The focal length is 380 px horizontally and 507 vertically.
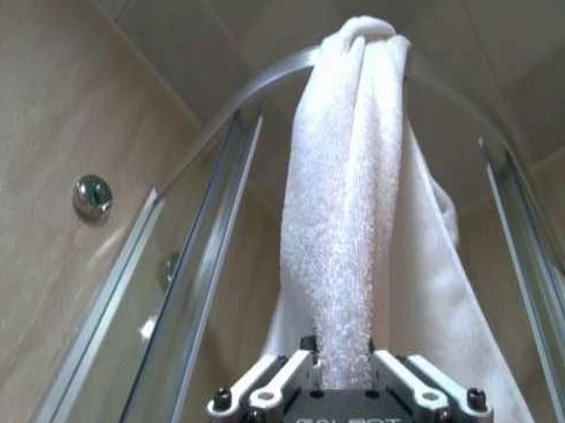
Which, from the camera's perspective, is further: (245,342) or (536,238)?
(245,342)

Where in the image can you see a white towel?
(349,241)

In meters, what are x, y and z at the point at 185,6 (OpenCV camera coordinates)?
(-0.298, -0.477, 1.217)

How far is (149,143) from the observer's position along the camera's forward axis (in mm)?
1241

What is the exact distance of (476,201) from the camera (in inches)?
53.81

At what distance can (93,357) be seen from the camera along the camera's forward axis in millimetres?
861

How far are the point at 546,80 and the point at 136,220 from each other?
4.162 ft

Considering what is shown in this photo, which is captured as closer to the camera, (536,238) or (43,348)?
(536,238)

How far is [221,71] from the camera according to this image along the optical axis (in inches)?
51.29

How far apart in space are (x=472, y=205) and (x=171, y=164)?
42.65 inches

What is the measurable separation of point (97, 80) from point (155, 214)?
35.5 centimetres

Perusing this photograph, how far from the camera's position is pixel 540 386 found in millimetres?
907

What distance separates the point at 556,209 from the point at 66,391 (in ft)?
4.563

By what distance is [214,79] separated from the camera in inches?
52.12

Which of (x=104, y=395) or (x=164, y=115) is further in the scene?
(x=164, y=115)

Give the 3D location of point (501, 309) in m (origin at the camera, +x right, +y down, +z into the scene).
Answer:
(0.671, 0.225, 1.104)

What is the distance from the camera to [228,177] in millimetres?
775

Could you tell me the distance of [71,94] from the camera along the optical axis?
1.103 metres
